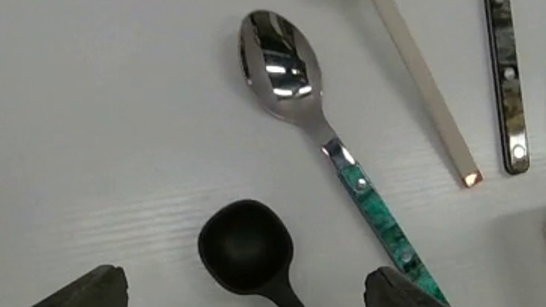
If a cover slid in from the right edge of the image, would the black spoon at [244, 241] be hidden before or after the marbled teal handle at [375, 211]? after
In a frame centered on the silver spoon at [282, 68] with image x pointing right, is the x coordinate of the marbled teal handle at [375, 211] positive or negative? positive
